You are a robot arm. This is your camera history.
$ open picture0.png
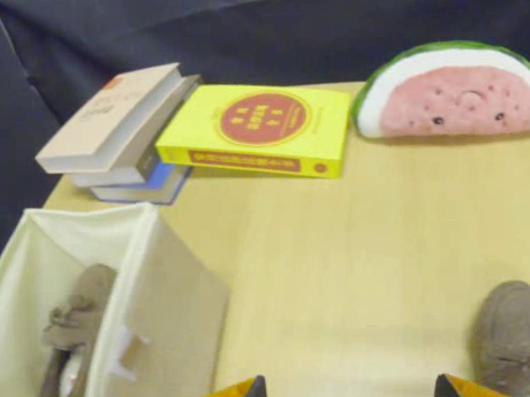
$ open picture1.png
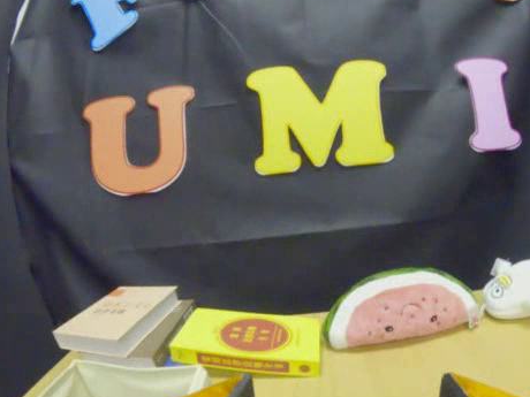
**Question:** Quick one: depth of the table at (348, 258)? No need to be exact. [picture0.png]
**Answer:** 396 mm, roughly.

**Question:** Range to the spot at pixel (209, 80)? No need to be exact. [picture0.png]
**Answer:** 847 mm or so.

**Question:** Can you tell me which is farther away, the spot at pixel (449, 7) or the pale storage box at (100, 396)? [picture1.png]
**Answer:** The spot at pixel (449, 7) is farther.

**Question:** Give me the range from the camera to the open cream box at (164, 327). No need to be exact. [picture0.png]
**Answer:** About 275 mm.

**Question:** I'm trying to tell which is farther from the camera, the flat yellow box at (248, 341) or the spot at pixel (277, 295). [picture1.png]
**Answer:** That's the spot at pixel (277, 295).

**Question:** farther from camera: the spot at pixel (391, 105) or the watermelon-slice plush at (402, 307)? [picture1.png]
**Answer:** The farther one is the spot at pixel (391, 105).

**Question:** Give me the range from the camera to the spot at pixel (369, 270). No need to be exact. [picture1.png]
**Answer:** 931 mm from the camera.

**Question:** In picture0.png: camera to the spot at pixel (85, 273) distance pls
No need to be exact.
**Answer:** The spot at pixel (85, 273) sits about 392 mm away.

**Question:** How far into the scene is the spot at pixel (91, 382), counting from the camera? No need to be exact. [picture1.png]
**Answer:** It's roughly 381 mm from the lens.

